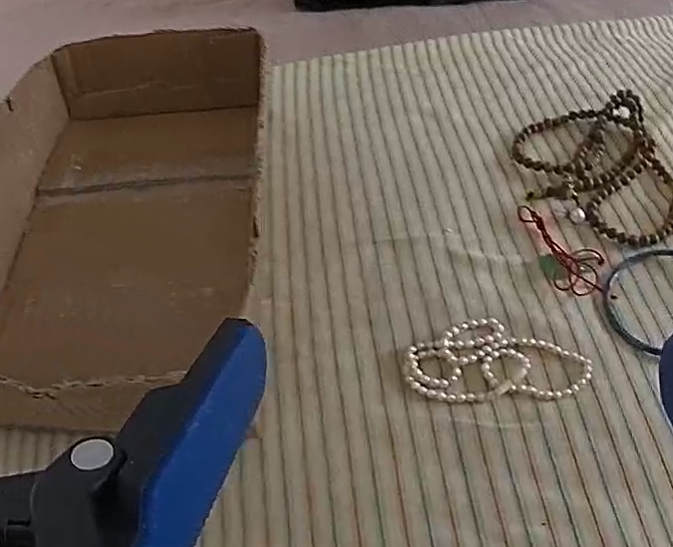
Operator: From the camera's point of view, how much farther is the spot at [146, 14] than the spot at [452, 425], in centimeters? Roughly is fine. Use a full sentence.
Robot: Subtracting the depth of the spot at [452, 425] from that of the spot at [146, 14] gives 29 centimeters.
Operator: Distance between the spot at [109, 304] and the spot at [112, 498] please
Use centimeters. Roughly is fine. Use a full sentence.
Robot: The distance separating the spot at [109, 304] and the spot at [112, 498] is roughly 25 centimeters.
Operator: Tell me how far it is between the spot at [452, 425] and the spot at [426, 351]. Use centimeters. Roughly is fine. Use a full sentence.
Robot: The real-world distance between the spot at [452, 425] and the spot at [426, 351] is approximately 4 centimeters.
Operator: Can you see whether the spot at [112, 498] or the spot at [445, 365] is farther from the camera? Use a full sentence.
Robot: From the camera's viewpoint, the farther of the spot at [112, 498] and the spot at [445, 365] is the spot at [445, 365].
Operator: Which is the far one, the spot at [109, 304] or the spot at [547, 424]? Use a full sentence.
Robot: Of the pair the spot at [109, 304] and the spot at [547, 424], the one farther out is the spot at [109, 304].
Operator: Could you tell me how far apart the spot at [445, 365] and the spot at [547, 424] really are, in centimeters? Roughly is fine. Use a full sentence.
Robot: The spot at [445, 365] and the spot at [547, 424] are 5 centimeters apart.
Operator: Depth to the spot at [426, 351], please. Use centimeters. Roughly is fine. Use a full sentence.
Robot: In camera coordinates, the spot at [426, 351] has a depth of 28 centimeters.
